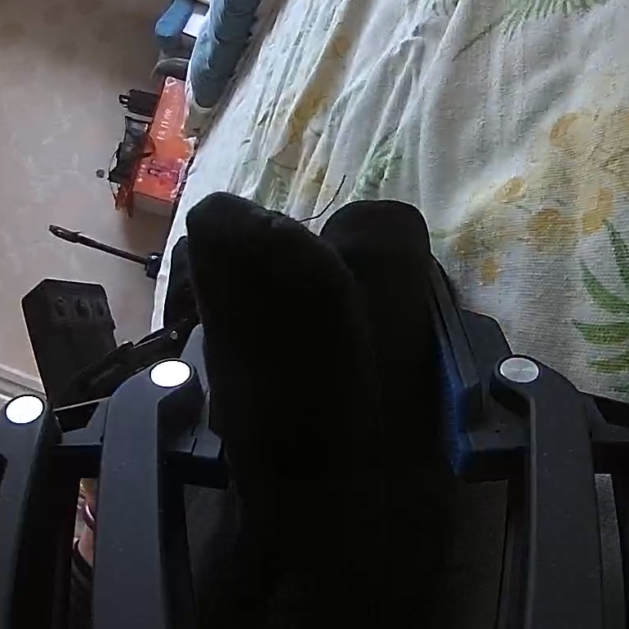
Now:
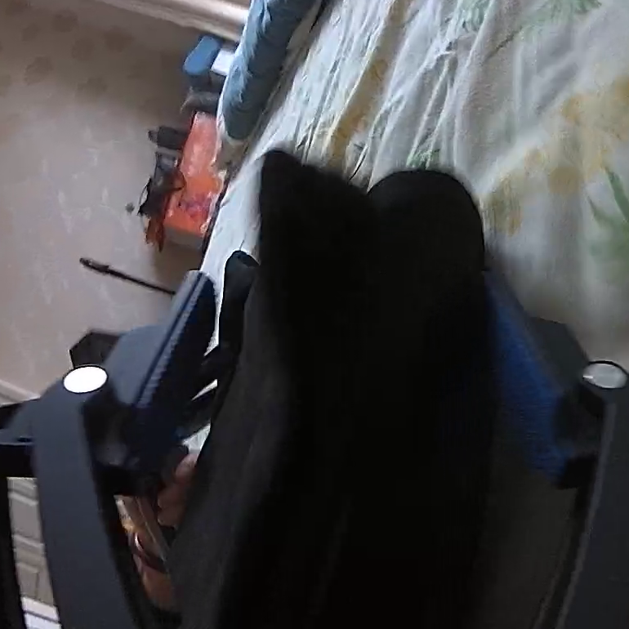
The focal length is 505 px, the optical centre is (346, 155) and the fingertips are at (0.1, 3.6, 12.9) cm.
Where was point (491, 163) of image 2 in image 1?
[461, 186]
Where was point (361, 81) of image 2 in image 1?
[322, 59]
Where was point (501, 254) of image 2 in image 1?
[472, 308]
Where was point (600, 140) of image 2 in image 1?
[599, 181]
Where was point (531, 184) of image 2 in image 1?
[508, 223]
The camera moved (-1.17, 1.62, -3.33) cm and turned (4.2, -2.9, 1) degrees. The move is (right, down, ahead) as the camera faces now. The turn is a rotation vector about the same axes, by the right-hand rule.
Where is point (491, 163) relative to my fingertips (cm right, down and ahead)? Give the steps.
Same point in image 1: (461, 186)
Lens distortion: small
Corrected for the turn = (461, 186) rotated by (-4.2, 2.9, -1) degrees = (490, 222)
Parallax in y = 222 - 163 = 59 px
Pixels from centre = 222 - 155 = 67 px
Depth = (focal length × move down - pixels from centre × move ahead) / parallax = (505 × 1.62 - 67 × (-3.33)) / 59 = (818.1 - (-223.11)) / 59 = 1041.21 / 59 = 17.6 cm
Right of the camera = (x - centre x) × depth / focal length = (491 - 346) × 17.6 / 505 = 5.1 cm
Down from the camera = (y - centre y) × depth / focal length = (163 - 155) × 17.6 / 505 = 0.3 cm
Offset = (right, down, depth) - fingertips = (5.1, 0.3, 17.6) - (0.1, 3.6, 12.9) = (5.0, -3.3, 4.7) cm
Between the fingers? no
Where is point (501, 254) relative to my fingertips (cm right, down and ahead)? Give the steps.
Same point in image 1: (472, 308)
Lens distortion: small
Corrected for the turn = (472, 308) rotated by (-4.2, 2.9, -1) degrees = (506, 349)
Parallax in y = 349 - 254 = 95 px
Pixels from centre = 349 - 155 = 194 px
Depth = (focal length × move down - pixels from centre × move ahead) / parallax = (505 × 1.62 - 194 × (-3.33)) / 95 = (818.1 - (-646.02)) / 95 = 1464.12 / 95 = 15.4 cm
Right of the camera ≈ 5.0 cm
Down from the camera ≈ 3.2 cm
Offset = (right, down, depth) - fingertips = (5.0, 3.2, 15.4) - (0.1, 3.6, 12.9) = (4.9, -0.4, 2.5) cm
Between the fingers? no
